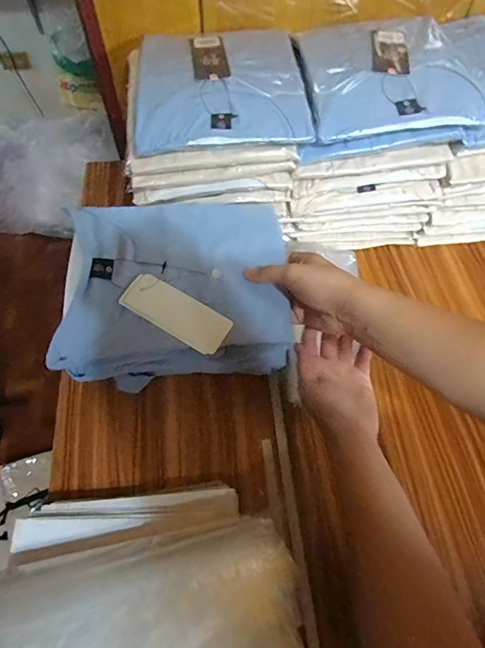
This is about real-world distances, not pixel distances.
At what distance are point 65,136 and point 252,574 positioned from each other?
5.426 feet

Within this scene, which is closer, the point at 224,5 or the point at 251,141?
the point at 251,141

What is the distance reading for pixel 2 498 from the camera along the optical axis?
118.0cm

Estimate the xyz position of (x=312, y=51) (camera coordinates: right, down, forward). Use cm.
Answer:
(9.5, -37.3, 55.7)

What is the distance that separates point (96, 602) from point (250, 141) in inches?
19.13

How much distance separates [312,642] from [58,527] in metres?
0.29

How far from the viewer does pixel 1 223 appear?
5.140ft

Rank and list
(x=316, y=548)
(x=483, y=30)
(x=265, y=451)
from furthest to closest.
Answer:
1. (x=483, y=30)
2. (x=265, y=451)
3. (x=316, y=548)

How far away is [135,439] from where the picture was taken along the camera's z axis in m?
0.51

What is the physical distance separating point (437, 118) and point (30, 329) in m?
1.55

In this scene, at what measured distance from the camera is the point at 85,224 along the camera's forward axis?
0.50 metres

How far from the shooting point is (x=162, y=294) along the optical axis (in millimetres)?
460

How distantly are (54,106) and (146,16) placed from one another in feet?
4.69

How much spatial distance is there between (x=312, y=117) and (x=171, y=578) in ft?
1.67

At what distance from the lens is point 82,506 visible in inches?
17.25

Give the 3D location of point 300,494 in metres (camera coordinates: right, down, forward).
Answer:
(0.072, 0.208, 0.498)

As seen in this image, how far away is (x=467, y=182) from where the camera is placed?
1.837ft

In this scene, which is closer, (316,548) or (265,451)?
(316,548)

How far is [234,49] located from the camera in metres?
0.54

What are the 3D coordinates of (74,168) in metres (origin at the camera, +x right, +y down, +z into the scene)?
(-0.659, -0.607, 1.591)

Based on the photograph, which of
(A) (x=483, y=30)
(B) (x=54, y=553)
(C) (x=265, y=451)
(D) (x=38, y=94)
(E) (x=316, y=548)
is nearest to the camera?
(B) (x=54, y=553)

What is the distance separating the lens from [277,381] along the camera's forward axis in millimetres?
551

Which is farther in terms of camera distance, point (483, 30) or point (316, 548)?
point (483, 30)
